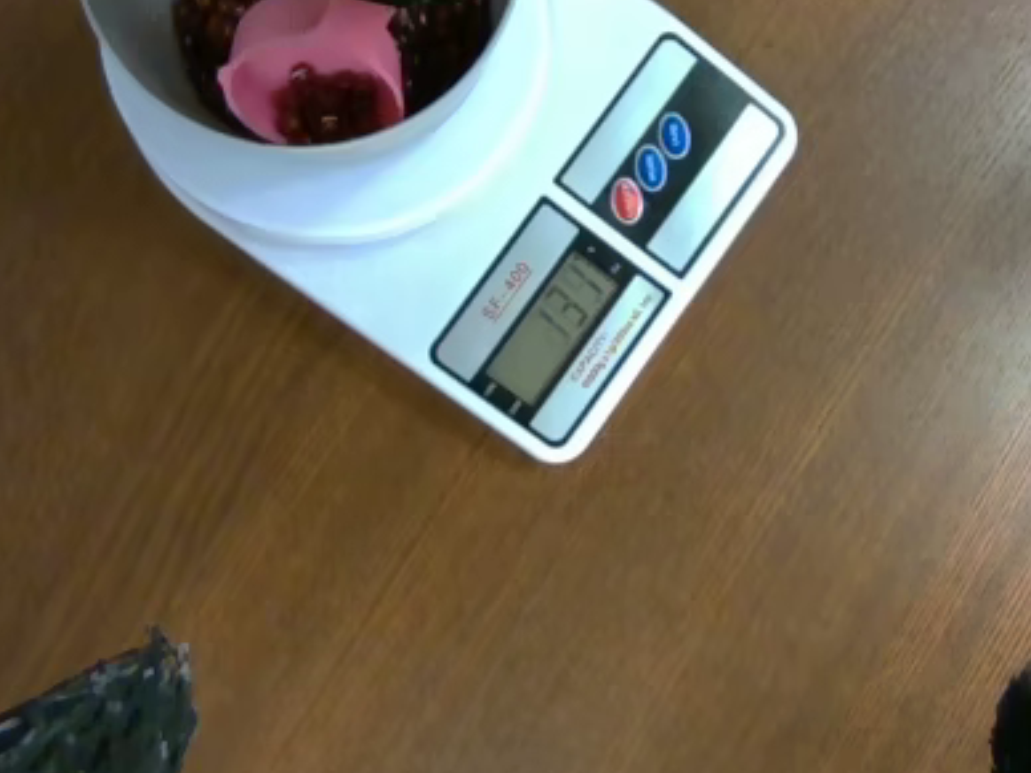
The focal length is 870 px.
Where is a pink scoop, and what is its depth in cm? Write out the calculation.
Position in the image: (314, 27)
Endpoints: (218, 76), (397, 49)
Apparent span = sqrt((397 - 218)**2 + (76 - 49)**2) = 181 px
Real span ~ 4.9 cm
Distance from the camera = focal length * real span / apparent span = 870 * 4.9 / 181 = 23.6 cm
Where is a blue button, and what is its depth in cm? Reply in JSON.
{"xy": [673, 128], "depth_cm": 30.4}
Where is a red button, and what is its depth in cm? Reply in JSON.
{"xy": [625, 195], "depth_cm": 30.1}
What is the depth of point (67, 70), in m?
0.31
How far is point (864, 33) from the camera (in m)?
0.33
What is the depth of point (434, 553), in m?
0.31
